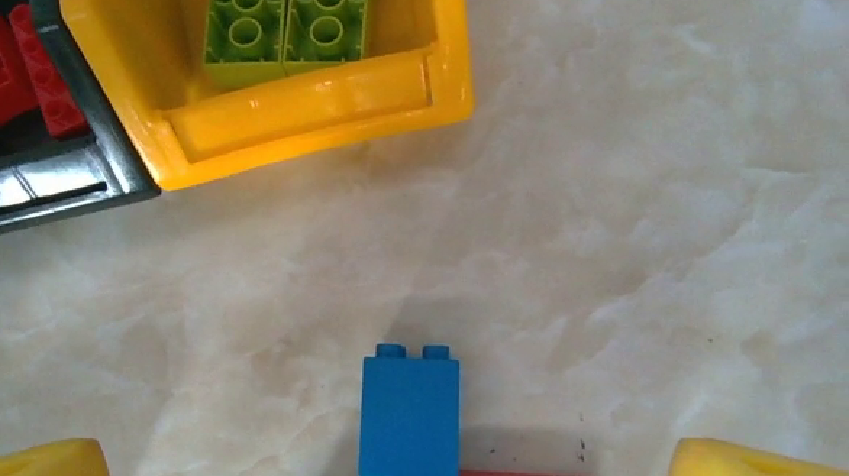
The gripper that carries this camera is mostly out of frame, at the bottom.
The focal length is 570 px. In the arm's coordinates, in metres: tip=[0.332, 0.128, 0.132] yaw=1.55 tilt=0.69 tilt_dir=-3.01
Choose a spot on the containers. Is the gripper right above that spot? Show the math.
Containers: pixel (306, 103)
Going straight down, the gripper lands at: (423, 427)
Error right in the picture: about -0.038 m
Error up in the picture: about 0.110 m
Picture right, in the arm's axes = (cos(yaw), sin(yaw)) = (cos(1.55), sin(1.55)) = (0.021, 1.000)
Picture up, in the arm's axes = (-sin(yaw), cos(yaw)) = (-1.000, 0.021)
Move = error right * picture right + error up * picture up = -0.038 * (0.021, 1.000) + 0.110 * (-1.000, 0.021) = (-0.111, -0.036) m
Goal = tip + move = (0.332, 0.128) + (-0.111, -0.036) = (0.221, 0.092) m
Distance to move = sqrt((-0.111)^2 + (-0.036)^2) = 0.117 m
Lined up (within 0.02 m)? 0.117 >= 0.02, so no
